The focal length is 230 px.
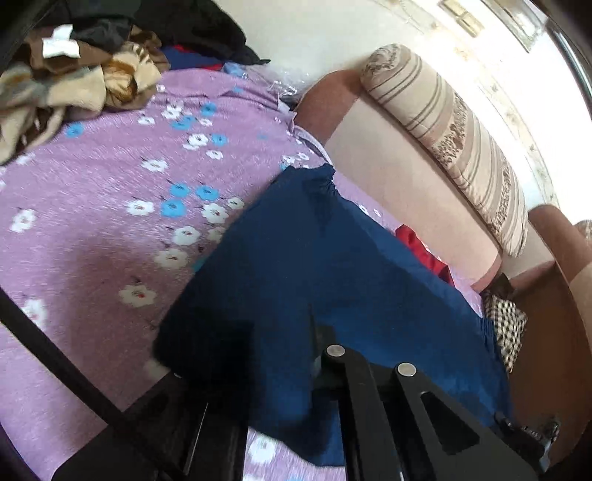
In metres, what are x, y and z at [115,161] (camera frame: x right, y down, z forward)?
(-0.163, -0.078, 0.148)

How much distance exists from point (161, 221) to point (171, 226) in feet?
0.033

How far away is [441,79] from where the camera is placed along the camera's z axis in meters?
0.392

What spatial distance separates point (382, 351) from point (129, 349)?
0.597 ft

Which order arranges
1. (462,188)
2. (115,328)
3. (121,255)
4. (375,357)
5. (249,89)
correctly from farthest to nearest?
(462,188) > (249,89) > (375,357) > (121,255) > (115,328)

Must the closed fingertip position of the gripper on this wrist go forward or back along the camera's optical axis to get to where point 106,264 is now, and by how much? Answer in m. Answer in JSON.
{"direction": "back", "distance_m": 0.024}

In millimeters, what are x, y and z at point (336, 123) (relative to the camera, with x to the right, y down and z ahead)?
(85, -255, 414)

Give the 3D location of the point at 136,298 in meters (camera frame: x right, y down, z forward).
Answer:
(-0.095, 0.031, 0.110)

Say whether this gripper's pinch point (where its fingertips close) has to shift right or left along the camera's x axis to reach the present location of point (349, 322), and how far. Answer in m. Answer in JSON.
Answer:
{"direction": "right", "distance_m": 0.042}

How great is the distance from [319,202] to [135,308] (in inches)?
7.79

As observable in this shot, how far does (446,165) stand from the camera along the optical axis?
15.62 inches

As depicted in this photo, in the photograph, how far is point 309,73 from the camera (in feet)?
1.813

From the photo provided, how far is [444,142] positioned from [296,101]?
343mm

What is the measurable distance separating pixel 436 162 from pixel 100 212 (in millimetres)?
571

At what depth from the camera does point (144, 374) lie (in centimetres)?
8.8

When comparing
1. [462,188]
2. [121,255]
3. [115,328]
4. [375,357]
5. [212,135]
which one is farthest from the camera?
[462,188]

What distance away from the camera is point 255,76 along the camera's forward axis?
1.323ft

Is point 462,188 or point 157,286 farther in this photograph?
point 462,188

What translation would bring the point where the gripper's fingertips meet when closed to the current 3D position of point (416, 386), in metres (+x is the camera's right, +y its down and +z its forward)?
(0.041, 0.012, -0.074)

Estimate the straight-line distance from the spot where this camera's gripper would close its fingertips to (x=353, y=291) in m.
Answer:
0.076

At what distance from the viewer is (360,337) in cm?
16.2

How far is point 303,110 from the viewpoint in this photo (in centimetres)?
43.1

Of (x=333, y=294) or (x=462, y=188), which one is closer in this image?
(x=333, y=294)

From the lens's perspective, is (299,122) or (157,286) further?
(299,122)

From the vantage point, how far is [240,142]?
27.7cm

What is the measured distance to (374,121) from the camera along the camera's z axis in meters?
0.400

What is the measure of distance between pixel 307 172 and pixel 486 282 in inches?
27.44
